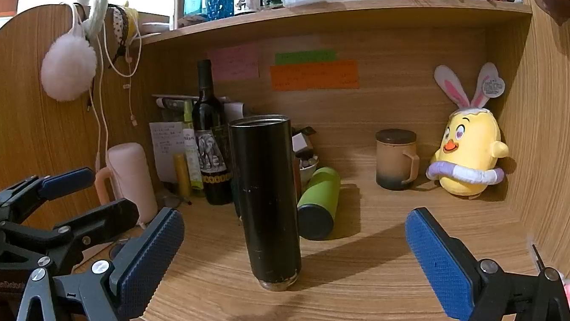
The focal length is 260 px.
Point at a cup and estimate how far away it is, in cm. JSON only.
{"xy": [265, 201], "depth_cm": 25.1}
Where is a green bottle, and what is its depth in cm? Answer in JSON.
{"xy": [318, 202], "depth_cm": 38.3}
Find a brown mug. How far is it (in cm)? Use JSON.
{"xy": [396, 159], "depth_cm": 50.1}
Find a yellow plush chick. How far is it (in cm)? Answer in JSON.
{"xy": [468, 147], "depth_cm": 40.5}
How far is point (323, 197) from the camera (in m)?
0.404
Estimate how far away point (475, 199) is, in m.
0.426
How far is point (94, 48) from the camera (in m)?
0.374
